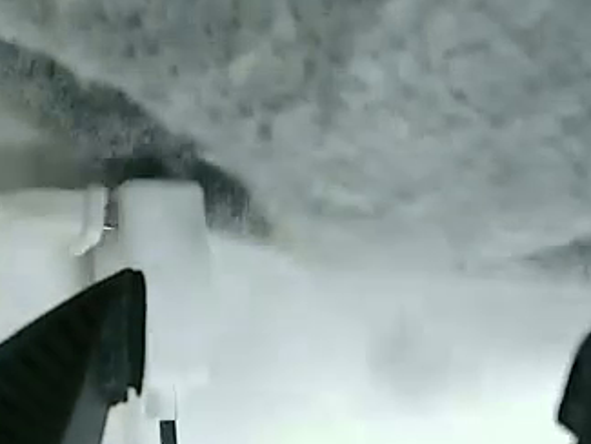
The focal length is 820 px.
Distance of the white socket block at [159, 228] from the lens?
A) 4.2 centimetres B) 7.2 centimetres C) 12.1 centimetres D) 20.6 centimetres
D
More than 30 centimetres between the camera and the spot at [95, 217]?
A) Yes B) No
B
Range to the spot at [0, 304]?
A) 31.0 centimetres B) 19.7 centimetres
B
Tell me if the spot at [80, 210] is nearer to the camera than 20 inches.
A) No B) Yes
B
